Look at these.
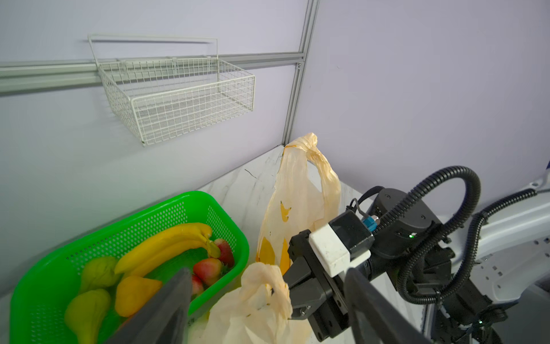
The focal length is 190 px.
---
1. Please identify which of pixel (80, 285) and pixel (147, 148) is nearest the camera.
pixel (80, 285)
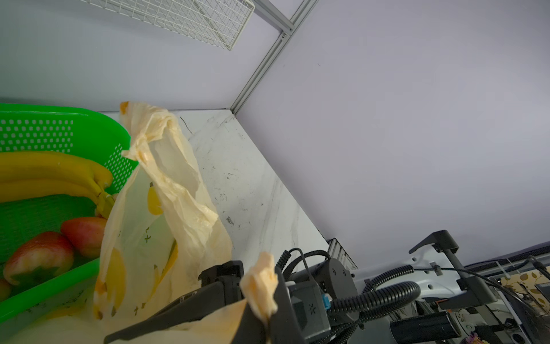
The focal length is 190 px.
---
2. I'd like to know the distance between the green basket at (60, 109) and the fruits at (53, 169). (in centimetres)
9.7
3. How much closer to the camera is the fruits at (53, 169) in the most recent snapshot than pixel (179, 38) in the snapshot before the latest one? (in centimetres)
14.4
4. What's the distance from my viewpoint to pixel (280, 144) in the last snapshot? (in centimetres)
86.8
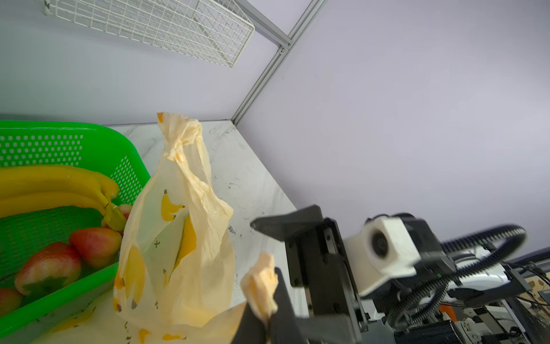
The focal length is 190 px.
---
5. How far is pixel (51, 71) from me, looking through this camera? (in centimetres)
34.9
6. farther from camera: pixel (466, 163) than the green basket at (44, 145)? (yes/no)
Yes
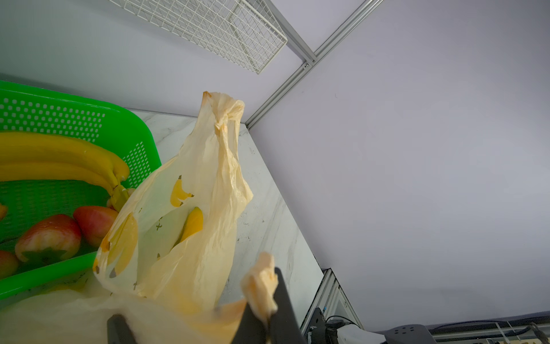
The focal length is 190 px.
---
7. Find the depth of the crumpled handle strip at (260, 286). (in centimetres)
7.7
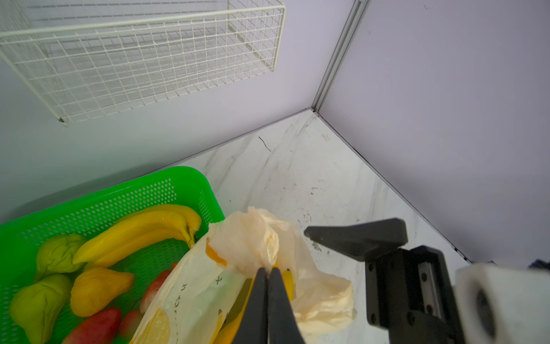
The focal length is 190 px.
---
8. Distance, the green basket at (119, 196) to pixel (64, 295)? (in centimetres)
16.3
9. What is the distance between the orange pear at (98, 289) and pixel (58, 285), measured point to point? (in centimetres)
6.6
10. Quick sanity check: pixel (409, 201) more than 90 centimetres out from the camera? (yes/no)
No
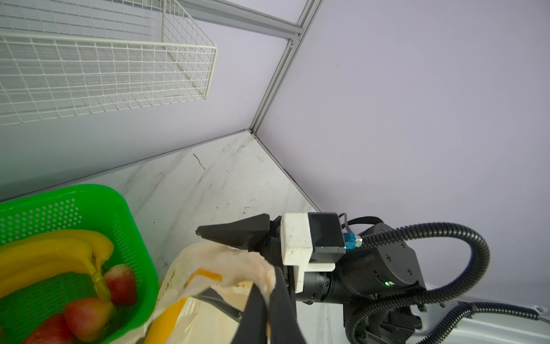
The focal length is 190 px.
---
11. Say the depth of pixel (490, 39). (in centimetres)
40.7
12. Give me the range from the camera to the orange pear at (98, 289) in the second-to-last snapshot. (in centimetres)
31.5
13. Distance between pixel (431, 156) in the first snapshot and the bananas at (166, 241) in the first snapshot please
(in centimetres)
85.1
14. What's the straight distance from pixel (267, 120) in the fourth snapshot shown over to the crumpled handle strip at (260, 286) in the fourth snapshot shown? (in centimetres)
87.7
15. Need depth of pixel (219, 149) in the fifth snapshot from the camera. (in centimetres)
59.2
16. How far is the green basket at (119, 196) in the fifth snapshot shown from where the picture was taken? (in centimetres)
37.9
